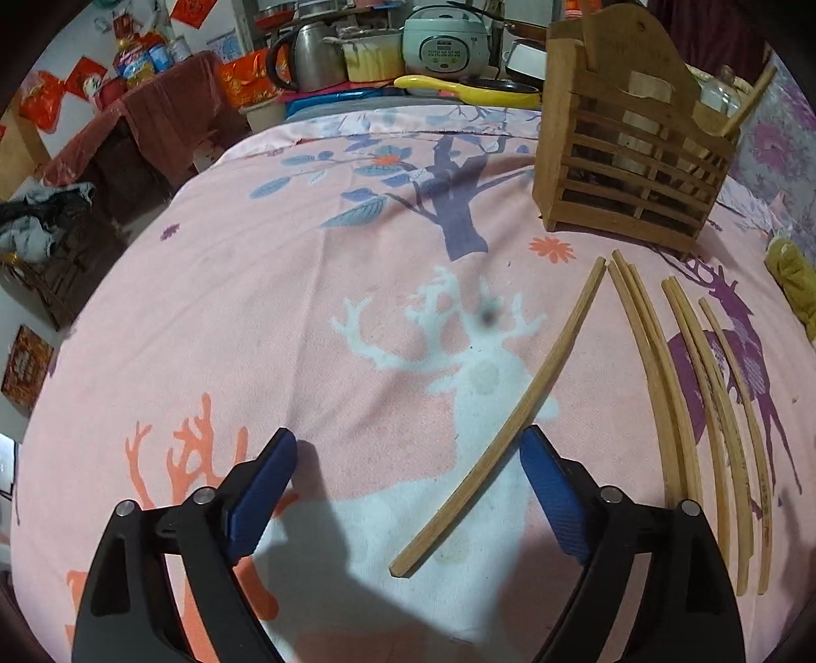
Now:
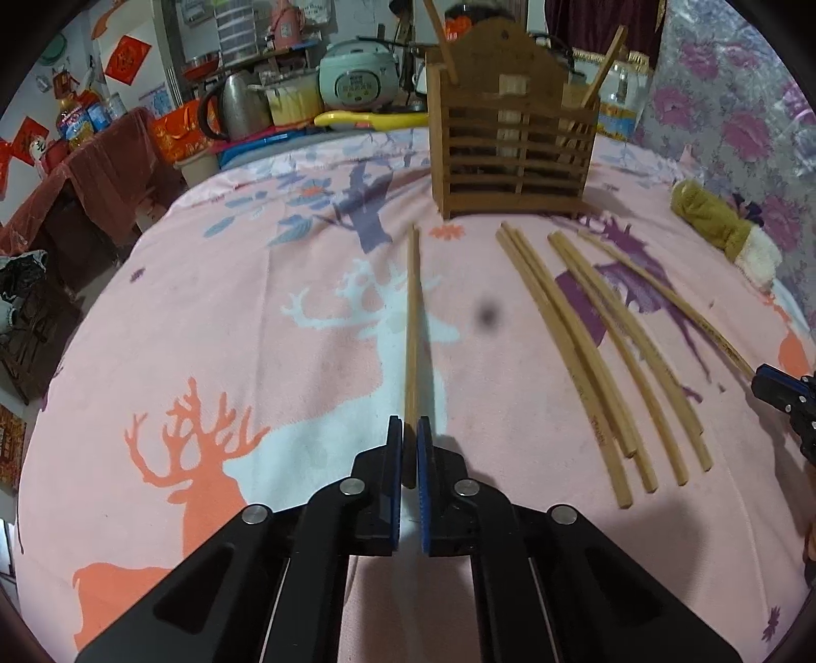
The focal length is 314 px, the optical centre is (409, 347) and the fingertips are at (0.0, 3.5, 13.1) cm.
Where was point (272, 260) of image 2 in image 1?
[328, 247]
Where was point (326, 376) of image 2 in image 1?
[379, 439]
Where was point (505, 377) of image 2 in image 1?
[598, 476]
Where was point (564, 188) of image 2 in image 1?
[684, 224]
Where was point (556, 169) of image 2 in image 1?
[680, 199]
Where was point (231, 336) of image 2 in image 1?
[262, 347]
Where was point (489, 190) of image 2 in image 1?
[604, 207]
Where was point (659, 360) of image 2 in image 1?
[742, 469]
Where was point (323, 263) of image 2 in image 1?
[393, 264]
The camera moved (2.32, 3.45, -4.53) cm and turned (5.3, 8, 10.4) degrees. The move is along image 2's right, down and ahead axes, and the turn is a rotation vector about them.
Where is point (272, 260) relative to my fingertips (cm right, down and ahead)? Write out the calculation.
Same point in image 1: (328, 247)
Lens distortion: too large to triangulate
Depth ≈ 22.3 cm
Right of the camera ≈ -10.7 cm
Down from the camera ≈ -6.8 cm
From the fingertips = (right, down, depth) - fingertips = (-10.7, -6.8, 22.3) - (0.0, 3.5, 13.1) = (-10.7, -10.3, 9.2) cm
Would the fingertips close on that exact spot? no
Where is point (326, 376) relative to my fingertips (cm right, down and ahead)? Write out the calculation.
Same point in image 1: (379, 439)
Lens distortion: small
Without the rotation = (379, 439) rotated by (-5.3, -8, -10.4) degrees = (353, 482)
Shift in y = 482 - 376 = 106 px
Pixels from centre = 482 - 347 = 135 px
Depth = (focal length * move down - pixels from centre * move ahead) / shift = (314 * 3.45 - 135 * (-4.53)) / 106 = (1083.3 - (-611.55)) / 106 = 1694.85 / 106 = 16.0 cm
Right of the camera = (x - centre x) * depth / focal length = (326 - 409) * 16.0 / 314 = -4.2 cm
Down from the camera = (y - centre y) * depth / focal length = (376 - 347) * 16.0 / 314 = 1.5 cm
From the fingertips = (right, down, depth) - fingertips = (-4.2, 1.5, 16.0) - (0.0, 3.5, 13.1) = (-4.2, -2.0, 2.9) cm
Would the fingertips close on that exact spot? no
